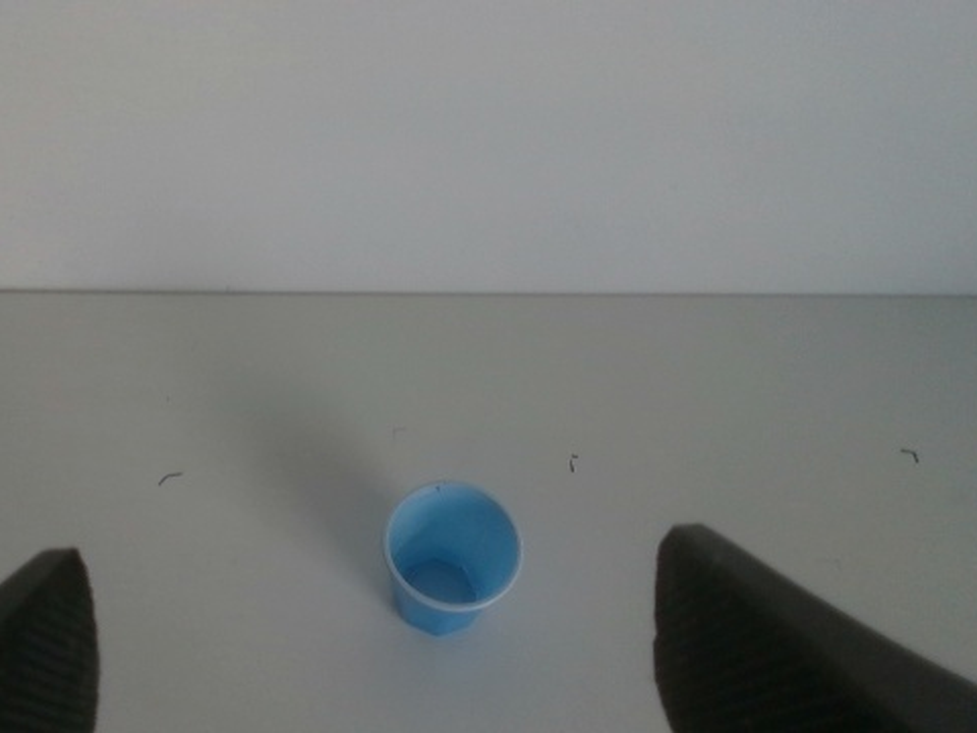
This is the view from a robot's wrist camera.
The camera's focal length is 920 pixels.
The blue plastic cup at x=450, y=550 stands 8cm high.
